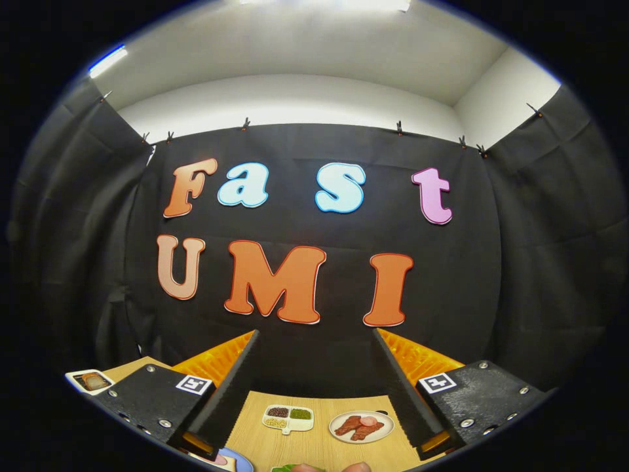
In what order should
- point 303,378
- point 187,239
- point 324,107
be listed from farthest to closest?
point 324,107 > point 187,239 > point 303,378

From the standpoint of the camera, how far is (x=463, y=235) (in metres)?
0.710

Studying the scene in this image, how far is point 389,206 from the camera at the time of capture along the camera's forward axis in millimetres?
742

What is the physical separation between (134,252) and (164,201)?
347 millimetres

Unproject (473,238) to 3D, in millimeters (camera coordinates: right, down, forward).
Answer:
(637, 3, 695)

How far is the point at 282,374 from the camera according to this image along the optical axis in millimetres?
642

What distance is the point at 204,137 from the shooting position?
0.940 meters

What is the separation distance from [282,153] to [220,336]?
34.99 inches

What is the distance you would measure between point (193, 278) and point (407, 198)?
3.013 feet

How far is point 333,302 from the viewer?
2.260 ft

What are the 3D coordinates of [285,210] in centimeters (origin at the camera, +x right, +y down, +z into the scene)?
(-10.5, -10.5, 76.6)

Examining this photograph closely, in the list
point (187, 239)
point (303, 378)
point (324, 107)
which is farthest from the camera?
point (324, 107)

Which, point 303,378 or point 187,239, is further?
point 187,239

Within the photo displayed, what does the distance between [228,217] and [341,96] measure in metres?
1.725

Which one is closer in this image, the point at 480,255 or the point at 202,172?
the point at 480,255

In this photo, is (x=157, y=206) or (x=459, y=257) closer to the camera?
(x=459, y=257)

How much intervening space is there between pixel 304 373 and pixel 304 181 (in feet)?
2.710

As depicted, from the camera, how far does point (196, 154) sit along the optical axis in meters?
0.906

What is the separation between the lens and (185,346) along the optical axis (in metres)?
0.746

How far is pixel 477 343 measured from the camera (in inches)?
23.09

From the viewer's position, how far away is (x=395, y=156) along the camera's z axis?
0.802m

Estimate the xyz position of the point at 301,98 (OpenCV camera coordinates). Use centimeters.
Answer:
(-12.7, -141.3, 155.1)

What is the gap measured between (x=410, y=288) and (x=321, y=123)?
0.888 m
